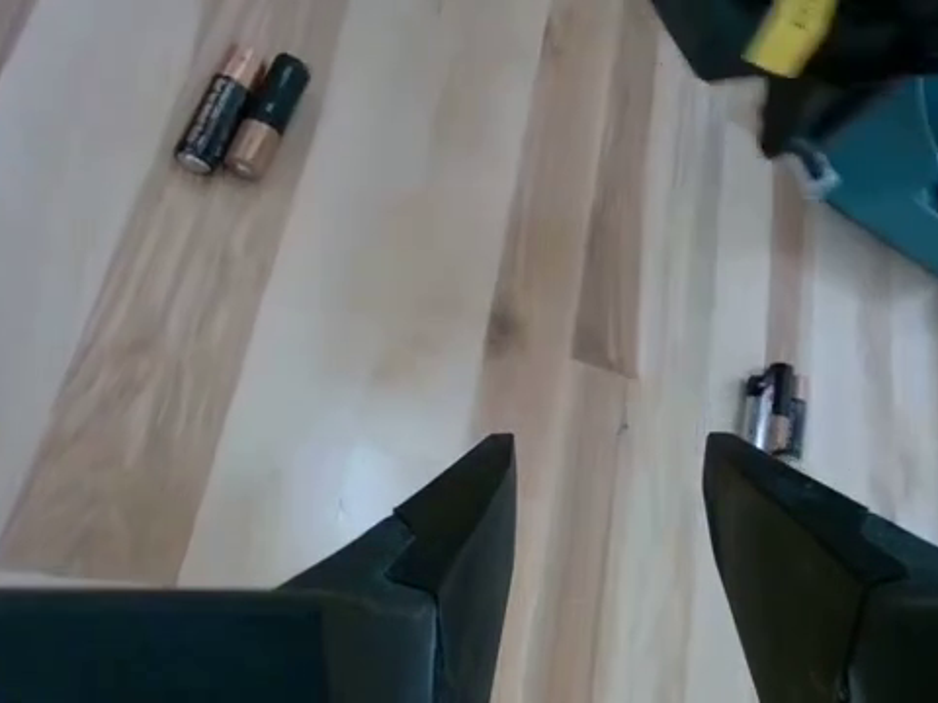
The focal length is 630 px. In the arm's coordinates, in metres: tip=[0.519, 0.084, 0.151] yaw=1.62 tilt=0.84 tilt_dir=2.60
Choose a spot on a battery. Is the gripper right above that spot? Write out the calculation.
Battery: at (200, 153)
Going straight down, the gripper lands at: (363, 510)
Offset right in the image: about -0.072 m
Offset up in the image: about 0.113 m
Image right, in the arm's axes = (cos(yaw), sin(yaw)) = (cos(1.62), sin(1.62)) = (-0.049, 0.999)
Image up, in the arm's axes = (-sin(yaw), cos(yaw)) = (-0.999, -0.049)
Move = offset right * image right + offset up * image up = -0.072 * (-0.049, 0.999) + 0.113 * (-0.999, -0.049) = (-0.109, -0.077) m
Target = tip + move = (0.519, 0.084) + (-0.109, -0.077) = (0.410, 0.007) m
Distance to move = sqrt((-0.109)^2 + (-0.077)^2) = 0.133 m
Lined up (within 0.02 m)? 0.133 >= 0.02, so no
